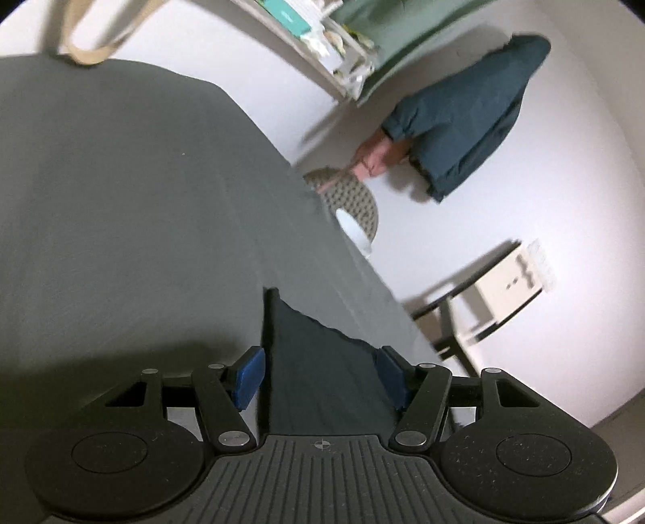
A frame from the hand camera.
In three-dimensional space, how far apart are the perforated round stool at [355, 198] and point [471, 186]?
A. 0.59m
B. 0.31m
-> A
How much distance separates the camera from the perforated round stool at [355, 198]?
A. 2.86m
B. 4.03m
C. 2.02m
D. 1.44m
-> D
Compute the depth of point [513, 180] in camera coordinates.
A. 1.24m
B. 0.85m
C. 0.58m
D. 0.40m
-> A
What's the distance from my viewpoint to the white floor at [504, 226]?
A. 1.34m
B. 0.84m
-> A
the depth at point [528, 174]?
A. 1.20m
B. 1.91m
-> A
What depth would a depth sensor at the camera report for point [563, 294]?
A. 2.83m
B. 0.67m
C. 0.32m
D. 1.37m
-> D
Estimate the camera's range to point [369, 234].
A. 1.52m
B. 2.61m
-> A
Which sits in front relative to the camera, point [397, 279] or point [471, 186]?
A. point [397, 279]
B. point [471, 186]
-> B
